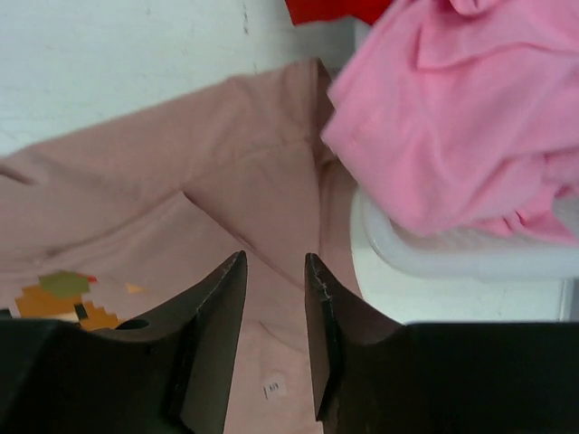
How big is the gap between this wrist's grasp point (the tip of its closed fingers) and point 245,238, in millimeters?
130

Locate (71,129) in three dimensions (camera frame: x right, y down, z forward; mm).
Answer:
(-158, -67, 254)

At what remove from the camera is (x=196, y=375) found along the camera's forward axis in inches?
3.10

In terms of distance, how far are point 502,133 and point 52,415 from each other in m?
0.179

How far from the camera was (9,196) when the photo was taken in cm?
25.5

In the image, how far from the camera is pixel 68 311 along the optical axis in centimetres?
27.1

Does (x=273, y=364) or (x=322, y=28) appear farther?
(x=273, y=364)

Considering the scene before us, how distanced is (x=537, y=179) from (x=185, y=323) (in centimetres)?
18.7

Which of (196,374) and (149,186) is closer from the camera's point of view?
(196,374)

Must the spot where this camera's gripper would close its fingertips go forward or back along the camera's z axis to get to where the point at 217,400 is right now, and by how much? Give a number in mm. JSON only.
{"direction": "back", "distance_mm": 45}

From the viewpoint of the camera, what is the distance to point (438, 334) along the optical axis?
0.037 meters

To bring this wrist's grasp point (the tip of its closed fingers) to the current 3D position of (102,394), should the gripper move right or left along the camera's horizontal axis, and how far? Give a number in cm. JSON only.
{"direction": "left", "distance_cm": 1.8}

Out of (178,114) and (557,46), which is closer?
(557,46)

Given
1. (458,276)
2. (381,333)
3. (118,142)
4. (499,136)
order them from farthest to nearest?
(118,142) → (458,276) → (499,136) → (381,333)

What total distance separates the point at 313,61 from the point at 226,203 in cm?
12.4

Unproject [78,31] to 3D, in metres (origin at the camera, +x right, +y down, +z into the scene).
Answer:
(-0.148, -0.134, 0.245)

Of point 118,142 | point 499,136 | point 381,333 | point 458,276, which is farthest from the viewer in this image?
point 118,142

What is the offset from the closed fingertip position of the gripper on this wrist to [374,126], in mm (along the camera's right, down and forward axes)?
(43, -58, 1)

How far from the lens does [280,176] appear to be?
0.271 metres

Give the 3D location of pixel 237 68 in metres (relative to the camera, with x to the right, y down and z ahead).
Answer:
(-0.038, -0.112, 0.257)

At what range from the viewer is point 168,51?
25.2 cm

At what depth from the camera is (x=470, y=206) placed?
0.560 feet

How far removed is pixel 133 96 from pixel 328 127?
6.72 inches

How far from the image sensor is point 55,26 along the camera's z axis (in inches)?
9.57

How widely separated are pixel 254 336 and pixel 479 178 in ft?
0.681

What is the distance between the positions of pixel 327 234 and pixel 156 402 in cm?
22.8

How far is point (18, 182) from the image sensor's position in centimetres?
25.5
